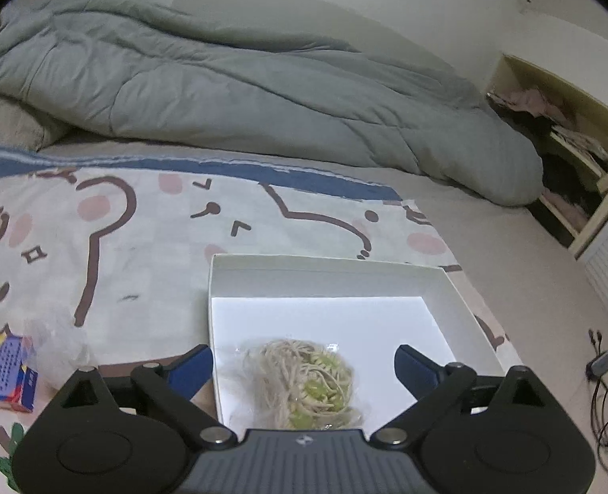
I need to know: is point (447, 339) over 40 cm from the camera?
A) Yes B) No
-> B)
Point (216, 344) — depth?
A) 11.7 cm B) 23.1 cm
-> B)
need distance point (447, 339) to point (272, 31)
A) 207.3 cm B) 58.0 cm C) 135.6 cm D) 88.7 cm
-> D)
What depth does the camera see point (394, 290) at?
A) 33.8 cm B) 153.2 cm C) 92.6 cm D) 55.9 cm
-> A)
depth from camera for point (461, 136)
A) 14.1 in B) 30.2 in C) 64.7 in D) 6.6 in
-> B)
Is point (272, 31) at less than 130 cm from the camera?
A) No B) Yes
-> B)
